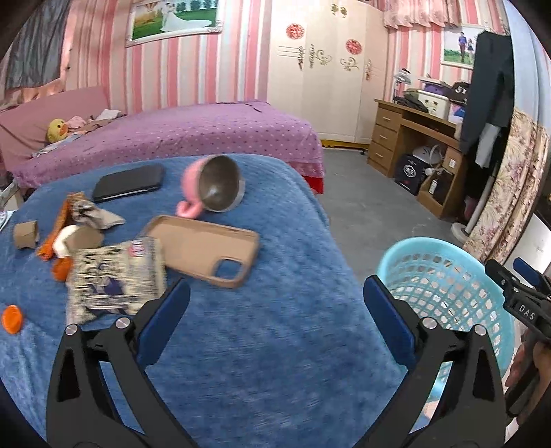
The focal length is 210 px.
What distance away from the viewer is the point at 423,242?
26.8cm

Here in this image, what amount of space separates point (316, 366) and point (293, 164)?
101.6 cm

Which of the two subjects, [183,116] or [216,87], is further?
[216,87]

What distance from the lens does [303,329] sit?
6.30 inches

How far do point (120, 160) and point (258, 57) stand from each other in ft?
7.914

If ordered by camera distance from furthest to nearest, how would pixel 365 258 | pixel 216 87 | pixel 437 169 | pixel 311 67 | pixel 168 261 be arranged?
pixel 216 87
pixel 311 67
pixel 437 169
pixel 365 258
pixel 168 261

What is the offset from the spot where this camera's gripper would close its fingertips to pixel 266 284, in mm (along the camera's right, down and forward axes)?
(-9, 28, 69)

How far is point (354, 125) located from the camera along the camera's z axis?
2.451m

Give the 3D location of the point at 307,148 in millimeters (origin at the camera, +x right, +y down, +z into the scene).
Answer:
(161, -356, 1027)

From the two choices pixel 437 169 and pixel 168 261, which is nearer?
pixel 168 261

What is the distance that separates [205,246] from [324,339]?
6.36 inches

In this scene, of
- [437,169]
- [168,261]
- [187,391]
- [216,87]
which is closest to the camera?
[187,391]

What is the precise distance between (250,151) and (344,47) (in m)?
2.150

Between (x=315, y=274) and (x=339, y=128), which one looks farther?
(x=339, y=128)

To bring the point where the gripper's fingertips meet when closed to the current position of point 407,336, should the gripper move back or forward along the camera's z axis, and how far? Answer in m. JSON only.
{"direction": "back", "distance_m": 0.071}

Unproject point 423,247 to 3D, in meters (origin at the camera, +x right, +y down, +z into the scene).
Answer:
(0.230, 0.043, 0.271)

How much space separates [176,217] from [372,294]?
0.816ft

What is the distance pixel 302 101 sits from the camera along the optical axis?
7.132ft

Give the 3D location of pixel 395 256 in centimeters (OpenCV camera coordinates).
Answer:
(16.1, 5.0, 25.0)

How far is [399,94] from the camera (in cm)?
188.1

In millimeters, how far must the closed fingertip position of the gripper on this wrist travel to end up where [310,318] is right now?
71

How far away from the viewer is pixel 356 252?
39.11 inches

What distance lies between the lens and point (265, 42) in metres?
2.007

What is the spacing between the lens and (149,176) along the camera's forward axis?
0.347 m

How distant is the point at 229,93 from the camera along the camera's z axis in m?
2.460

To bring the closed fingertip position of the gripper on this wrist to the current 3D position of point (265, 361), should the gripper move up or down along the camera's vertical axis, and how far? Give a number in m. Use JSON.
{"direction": "down", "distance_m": 0.074}

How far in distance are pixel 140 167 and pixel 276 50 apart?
222.1cm
